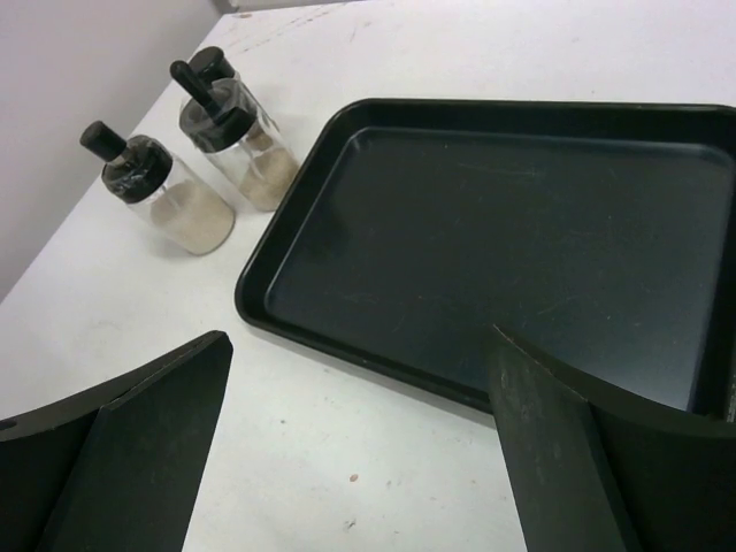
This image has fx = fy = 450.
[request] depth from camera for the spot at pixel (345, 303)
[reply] 35.9 centimeters.
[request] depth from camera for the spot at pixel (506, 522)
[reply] 25.0 centimeters.
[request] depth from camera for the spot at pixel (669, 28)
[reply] 36.6 centimeters.
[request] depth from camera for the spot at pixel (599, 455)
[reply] 7.2 centimeters.
